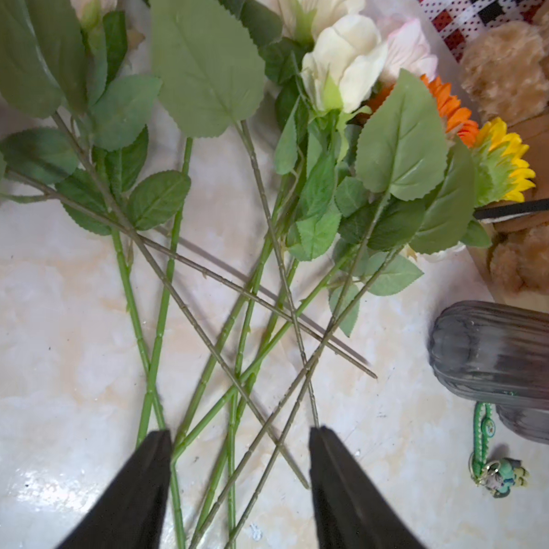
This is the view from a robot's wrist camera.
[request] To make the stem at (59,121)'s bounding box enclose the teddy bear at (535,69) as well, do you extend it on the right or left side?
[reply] Right
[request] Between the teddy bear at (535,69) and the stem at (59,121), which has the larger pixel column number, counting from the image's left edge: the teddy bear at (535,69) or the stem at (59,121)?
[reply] The teddy bear
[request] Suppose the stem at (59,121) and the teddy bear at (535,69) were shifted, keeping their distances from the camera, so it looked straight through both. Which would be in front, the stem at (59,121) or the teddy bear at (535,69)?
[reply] The stem
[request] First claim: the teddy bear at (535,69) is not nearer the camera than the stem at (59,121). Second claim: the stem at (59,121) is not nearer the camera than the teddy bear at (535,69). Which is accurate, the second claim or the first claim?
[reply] The first claim
